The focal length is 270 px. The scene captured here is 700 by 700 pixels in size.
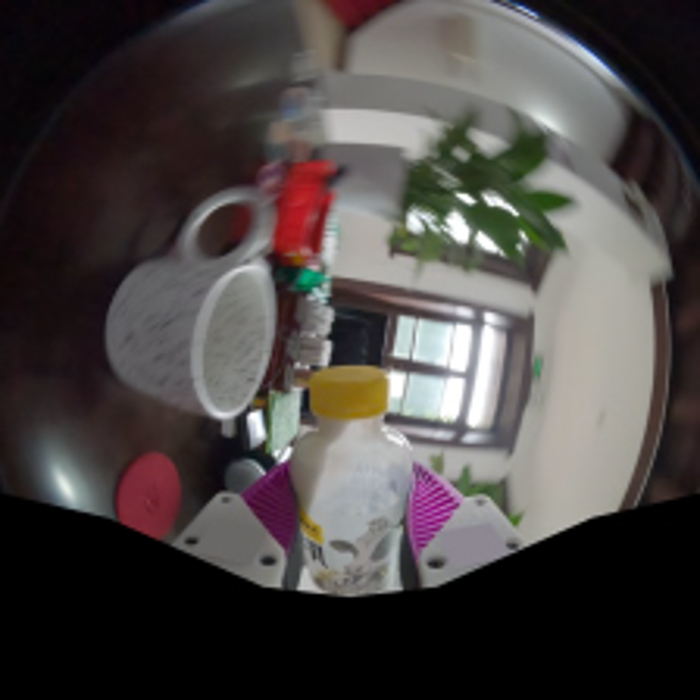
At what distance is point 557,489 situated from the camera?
2.10 meters

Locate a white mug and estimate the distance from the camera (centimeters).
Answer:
(195, 314), 10.3 centimeters

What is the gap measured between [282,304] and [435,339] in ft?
11.10

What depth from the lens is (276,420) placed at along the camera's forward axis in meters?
0.36

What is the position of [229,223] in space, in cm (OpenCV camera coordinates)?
(-11.6, -12.0, 22.4)

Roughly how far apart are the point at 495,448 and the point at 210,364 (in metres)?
3.71

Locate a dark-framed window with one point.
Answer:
[407,339]

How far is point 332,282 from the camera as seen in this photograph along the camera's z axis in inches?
131.00

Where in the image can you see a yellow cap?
[351, 395]

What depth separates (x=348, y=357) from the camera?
0.87 meters

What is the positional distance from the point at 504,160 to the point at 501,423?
3725 mm

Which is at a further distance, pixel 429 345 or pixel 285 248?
pixel 429 345

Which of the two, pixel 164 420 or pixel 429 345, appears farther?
pixel 429 345

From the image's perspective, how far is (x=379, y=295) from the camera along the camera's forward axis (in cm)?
329.2

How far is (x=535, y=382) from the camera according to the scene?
3014 mm

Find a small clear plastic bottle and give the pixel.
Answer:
(351, 501)

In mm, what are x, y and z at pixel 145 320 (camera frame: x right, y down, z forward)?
(-99, -14, 104)

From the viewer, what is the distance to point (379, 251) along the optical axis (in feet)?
10.61

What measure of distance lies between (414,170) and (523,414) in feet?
11.68

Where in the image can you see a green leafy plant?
[476, 195]

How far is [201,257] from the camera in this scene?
195mm

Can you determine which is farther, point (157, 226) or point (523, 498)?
point (523, 498)
